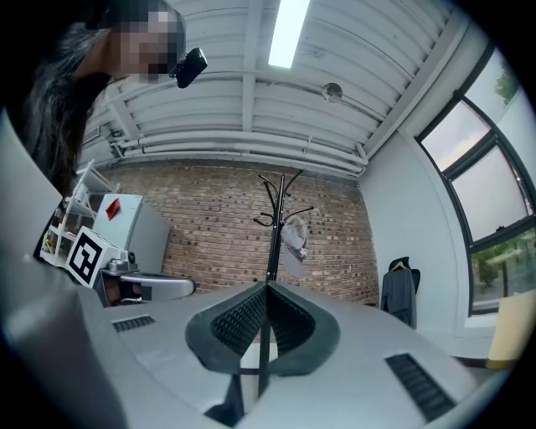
Question: How wide does the hand have to open to take the cap located at 295,230 in centimeters? Tell me briefly.
Answer: 8.7 cm or so.

Question: I need the length of the cap located at 295,230. I need it in centimeters. Tell me briefly.
Answer: Best guess, 26.6 cm.

